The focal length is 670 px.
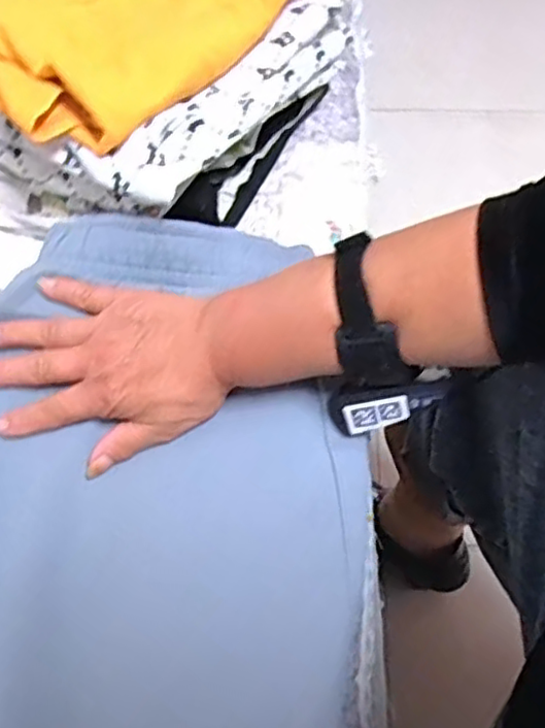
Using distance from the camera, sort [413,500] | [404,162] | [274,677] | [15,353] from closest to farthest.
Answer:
[274,677]
[15,353]
[413,500]
[404,162]

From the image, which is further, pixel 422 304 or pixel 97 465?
pixel 97 465

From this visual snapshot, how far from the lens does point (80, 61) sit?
1.504ft

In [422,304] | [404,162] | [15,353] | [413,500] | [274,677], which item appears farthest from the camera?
[404,162]

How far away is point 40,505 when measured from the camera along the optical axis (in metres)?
0.421

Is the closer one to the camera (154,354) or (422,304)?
(422,304)

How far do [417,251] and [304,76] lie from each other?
0.234 meters

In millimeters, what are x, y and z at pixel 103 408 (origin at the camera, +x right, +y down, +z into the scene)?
(-109, 29, 430)

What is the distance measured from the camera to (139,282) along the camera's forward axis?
47.2 cm

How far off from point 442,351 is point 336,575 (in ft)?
0.532

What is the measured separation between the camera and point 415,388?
40.5cm

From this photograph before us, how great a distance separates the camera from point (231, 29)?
498 millimetres

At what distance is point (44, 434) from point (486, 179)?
92.8cm

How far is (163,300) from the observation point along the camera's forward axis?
0.436m

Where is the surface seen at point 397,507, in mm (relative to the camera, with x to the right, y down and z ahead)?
(127, 147, 683)

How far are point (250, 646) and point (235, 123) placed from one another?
0.352 metres

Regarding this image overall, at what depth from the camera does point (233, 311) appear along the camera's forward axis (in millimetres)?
400

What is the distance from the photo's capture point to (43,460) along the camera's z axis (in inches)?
17.07

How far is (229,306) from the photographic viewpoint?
15.81 inches

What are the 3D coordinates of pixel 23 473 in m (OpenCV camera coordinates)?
(-0.161, 0.071, 0.427)

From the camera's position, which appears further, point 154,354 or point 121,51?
point 121,51

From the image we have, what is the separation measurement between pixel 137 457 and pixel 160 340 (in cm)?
8.1

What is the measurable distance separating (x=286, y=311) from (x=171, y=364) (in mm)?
85
